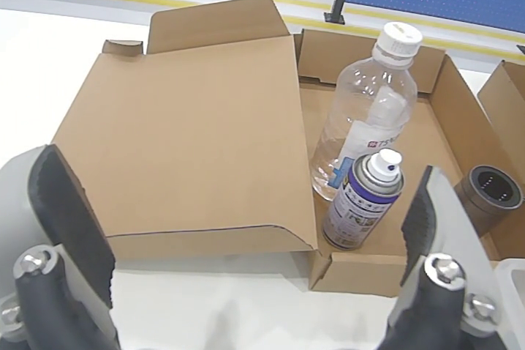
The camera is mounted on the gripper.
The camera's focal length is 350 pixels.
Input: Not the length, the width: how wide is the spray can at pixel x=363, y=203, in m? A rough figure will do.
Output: Maybe 0.04 metres.
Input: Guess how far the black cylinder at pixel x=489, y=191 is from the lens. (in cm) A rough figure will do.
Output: Around 32 centimetres.
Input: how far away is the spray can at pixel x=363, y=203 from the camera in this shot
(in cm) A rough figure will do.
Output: Approximately 28 centimetres.
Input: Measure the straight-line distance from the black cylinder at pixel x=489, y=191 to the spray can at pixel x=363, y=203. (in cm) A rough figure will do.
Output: The distance is about 15 centimetres.
